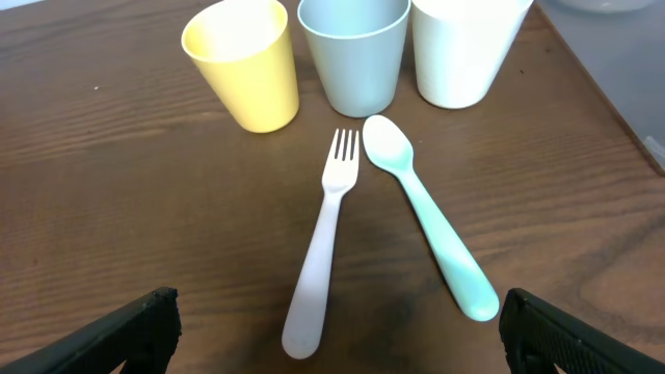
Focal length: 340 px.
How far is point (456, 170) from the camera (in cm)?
24.3
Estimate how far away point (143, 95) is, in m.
0.340
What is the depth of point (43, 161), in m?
0.306
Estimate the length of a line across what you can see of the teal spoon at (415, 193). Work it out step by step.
Real size: about 16.4 cm
Edges: (370, 118), (490, 318)
Size in pixels = sqrt((490 - 370)^2 + (318 - 118)^2) = 233 px
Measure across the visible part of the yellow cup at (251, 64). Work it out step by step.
Real size: about 6.5 cm
Edges: (202, 72), (293, 59)
Size in pixels = sqrt((293 - 202)^2 + (72 - 59)^2) = 92 px
